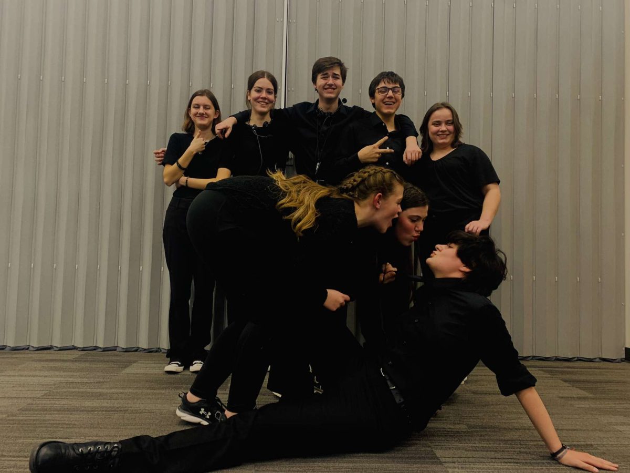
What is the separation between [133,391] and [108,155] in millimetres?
1436

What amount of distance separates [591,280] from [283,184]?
2.18m

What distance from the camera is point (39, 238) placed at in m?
2.80

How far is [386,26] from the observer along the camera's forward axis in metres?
2.82

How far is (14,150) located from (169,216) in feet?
3.66

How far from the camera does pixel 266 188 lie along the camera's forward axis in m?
1.47

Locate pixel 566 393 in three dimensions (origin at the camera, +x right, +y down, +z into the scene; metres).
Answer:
(1.08, 0.67, 2.13)

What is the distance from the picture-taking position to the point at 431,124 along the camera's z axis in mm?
2215

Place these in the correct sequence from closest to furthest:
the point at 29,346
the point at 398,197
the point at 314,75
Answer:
the point at 398,197 → the point at 314,75 → the point at 29,346

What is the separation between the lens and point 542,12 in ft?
9.35

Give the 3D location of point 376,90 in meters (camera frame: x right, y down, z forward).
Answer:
(0.28, -0.67, 2.27)

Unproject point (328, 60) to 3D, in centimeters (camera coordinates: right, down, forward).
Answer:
(6, -78, 221)

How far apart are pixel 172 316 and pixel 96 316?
2.00 ft

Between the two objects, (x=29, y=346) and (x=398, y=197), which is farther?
(x=29, y=346)

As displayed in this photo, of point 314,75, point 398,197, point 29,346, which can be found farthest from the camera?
point 29,346

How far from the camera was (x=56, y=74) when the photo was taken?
2.82 m

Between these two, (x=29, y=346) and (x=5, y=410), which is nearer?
(x=5, y=410)

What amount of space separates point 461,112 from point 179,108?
1.60 meters

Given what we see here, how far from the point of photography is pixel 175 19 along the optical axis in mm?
2816

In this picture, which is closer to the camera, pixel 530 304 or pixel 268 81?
pixel 268 81

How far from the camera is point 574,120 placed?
2852mm

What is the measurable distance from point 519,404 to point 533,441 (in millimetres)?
449

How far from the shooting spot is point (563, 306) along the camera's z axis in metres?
2.81
